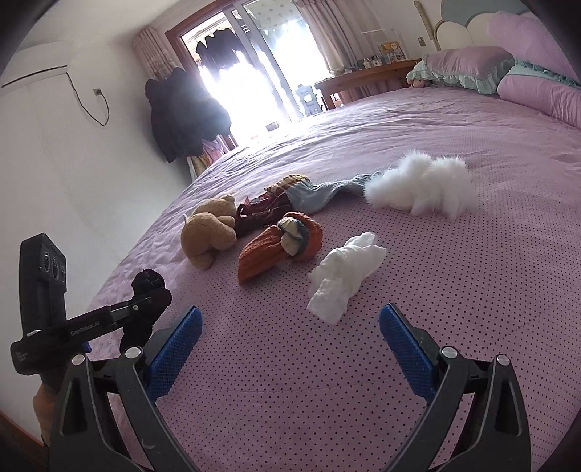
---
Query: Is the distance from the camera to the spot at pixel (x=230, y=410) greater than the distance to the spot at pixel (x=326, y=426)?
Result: yes
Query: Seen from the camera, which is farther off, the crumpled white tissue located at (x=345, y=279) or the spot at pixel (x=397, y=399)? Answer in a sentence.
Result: Looking at the crumpled white tissue located at (x=345, y=279) and the spot at pixel (x=397, y=399), the one further back is the crumpled white tissue located at (x=345, y=279).
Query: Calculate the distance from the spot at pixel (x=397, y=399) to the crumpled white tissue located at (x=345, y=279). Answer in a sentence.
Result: A straight line from the spot at pixel (x=397, y=399) to the crumpled white tissue located at (x=345, y=279) would be 3.4in long.
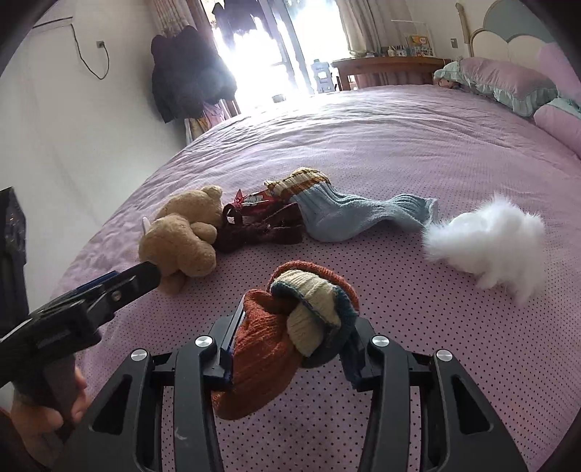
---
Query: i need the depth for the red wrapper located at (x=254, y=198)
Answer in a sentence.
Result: The range from the camera to the red wrapper located at (x=254, y=198) is 9.4in.
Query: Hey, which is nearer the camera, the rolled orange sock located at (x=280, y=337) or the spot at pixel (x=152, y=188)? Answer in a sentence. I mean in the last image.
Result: Of the rolled orange sock located at (x=280, y=337) and the spot at pixel (x=152, y=188), nearest the camera position is the rolled orange sock located at (x=280, y=337).
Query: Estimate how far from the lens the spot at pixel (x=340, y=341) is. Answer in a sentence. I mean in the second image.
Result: The spot at pixel (x=340, y=341) appears at a camera distance of 3.1in.
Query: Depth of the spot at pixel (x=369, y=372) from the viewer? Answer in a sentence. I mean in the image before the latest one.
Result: Along the camera's viewing axis, the spot at pixel (x=369, y=372) is 4.4in out.
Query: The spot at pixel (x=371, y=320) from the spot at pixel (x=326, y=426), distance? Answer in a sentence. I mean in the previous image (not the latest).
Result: The spot at pixel (x=371, y=320) and the spot at pixel (x=326, y=426) are 3.1in apart.
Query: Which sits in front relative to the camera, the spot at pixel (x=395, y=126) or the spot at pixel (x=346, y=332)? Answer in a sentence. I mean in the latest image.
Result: Looking at the spot at pixel (x=395, y=126) and the spot at pixel (x=346, y=332), what sits nearer the lens is the spot at pixel (x=346, y=332).
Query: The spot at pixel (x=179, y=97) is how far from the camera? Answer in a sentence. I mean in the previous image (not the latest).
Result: The image puts the spot at pixel (x=179, y=97) at a depth of 64.2in.
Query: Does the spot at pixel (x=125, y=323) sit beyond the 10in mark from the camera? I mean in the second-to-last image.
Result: no
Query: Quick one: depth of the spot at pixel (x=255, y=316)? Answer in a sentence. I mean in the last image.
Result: From where the picture was taken, the spot at pixel (x=255, y=316) is about 3.5in away.
